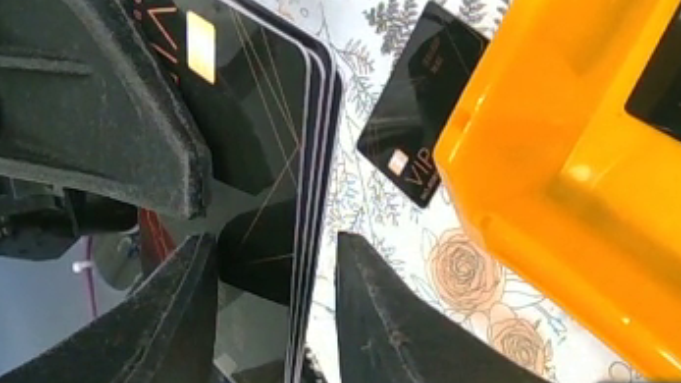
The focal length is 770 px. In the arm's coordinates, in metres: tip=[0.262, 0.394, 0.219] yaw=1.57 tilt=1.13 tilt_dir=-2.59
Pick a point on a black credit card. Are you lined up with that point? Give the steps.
Black credit card: at (442, 54)
Where the gripper would land if lowered vertically: (671, 210)
Gap right in the picture ~ -0.103 m
Gap up in the picture ~ 0.068 m
Picture right, in the arm's axes = (cos(yaw), sin(yaw)) = (cos(1.57), sin(1.57)) = (0.001, 1.000)
Picture up, in the arm's axes = (-sin(yaw), cos(yaw)) = (-1.000, 0.001)
Move = gap right * picture right + gap up * picture up = -0.103 * (0.001, 1.000) + 0.068 * (-1.000, 0.001) = (-0.068, -0.103) m
New position = tip + move = (0.262, 0.394) + (-0.068, -0.103) = (0.194, 0.291) m
Distance to move = sqrt((-0.068)**2 + (-0.103)**2) = 0.123 m
Lined up (within 0.02 m)? 0.123 >= 0.02, so no
